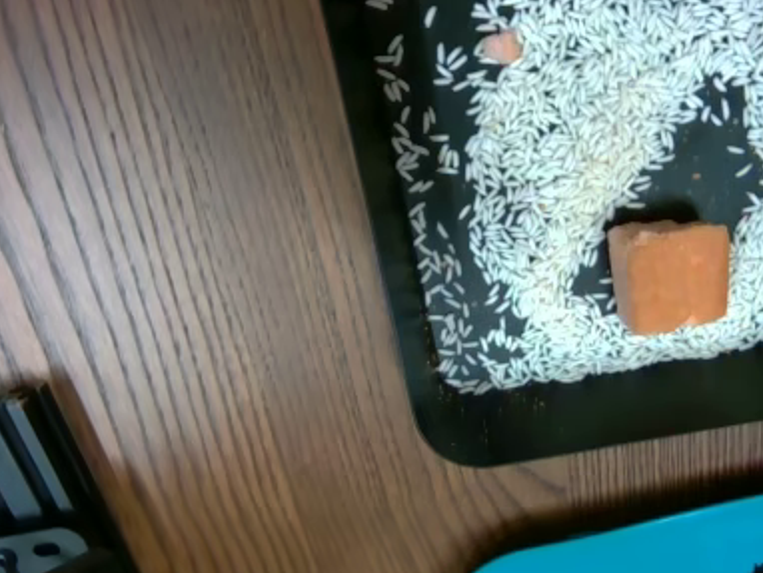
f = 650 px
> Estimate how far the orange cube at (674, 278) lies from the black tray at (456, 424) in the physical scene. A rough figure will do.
10cm
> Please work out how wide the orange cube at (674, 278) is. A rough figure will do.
4cm
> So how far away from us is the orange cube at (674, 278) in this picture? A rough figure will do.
22cm
